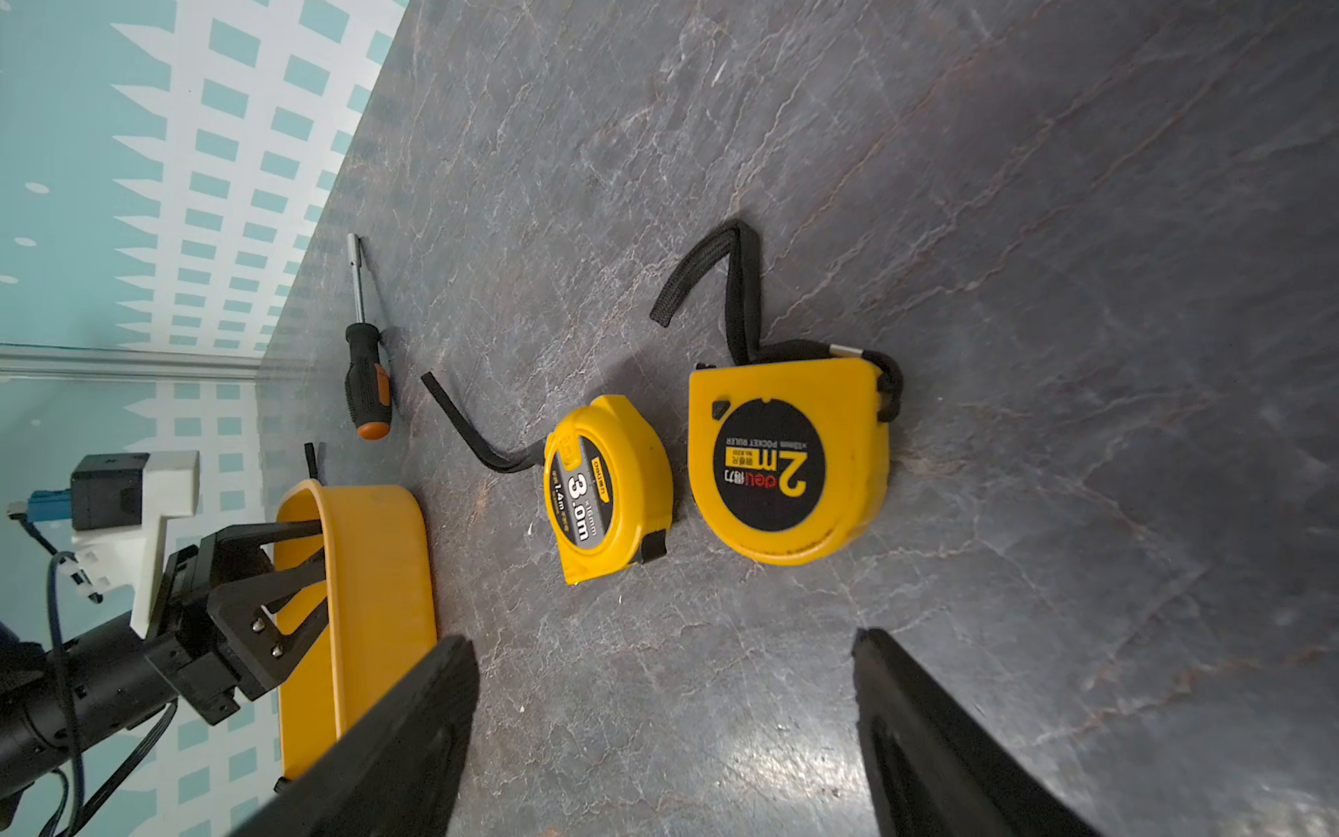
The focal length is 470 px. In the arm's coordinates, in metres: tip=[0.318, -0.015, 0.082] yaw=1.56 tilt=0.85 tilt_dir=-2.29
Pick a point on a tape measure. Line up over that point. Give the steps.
Tape measure: at (788, 416)
Where the gripper would land: (815, 582)
Offset right in the picture: about 0.003 m
Offset up in the picture: about 0.050 m
Picture right, in the arm's axes = (cos(yaw), sin(yaw)) = (cos(1.56), sin(1.56)) = (0.011, 1.000)
Picture up, in the arm's axes = (-sin(yaw), cos(yaw)) = (-1.000, 0.011)
Move = offset right * picture right + offset up * picture up = 0.003 * (0.011, 1.000) + 0.050 * (-1.000, 0.011) = (-0.050, 0.004) m
Goal = tip + move = (0.318, -0.015) + (-0.050, 0.004) = (0.268, -0.011) m
Distance to move = sqrt((-0.050)^2 + 0.004^2) = 0.050 m
Already lined up (within 0.02 m)? 0.050 >= 0.02, so no
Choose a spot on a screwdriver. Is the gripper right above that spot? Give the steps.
Screwdriver: at (365, 381)
Where the gripper would land: (815, 582)
Offset right in the picture: about -0.358 m
Offset up in the picture: about 0.078 m
Picture right, in the arm's axes = (cos(yaw), sin(yaw)) = (cos(1.56), sin(1.56)) = (0.011, 1.000)
Picture up, in the arm's axes = (-sin(yaw), cos(yaw)) = (-1.000, 0.011)
Move = offset right * picture right + offset up * picture up = -0.358 * (0.011, 1.000) + 0.078 * (-1.000, 0.011) = (-0.082, -0.357) m
Goal = tip + move = (0.318, -0.015) + (-0.082, -0.357) = (0.236, -0.372) m
Distance to move = sqrt((-0.082)^2 + (-0.357)^2) = 0.366 m
Lined up (within 0.02 m)? 0.366 >= 0.02, so no
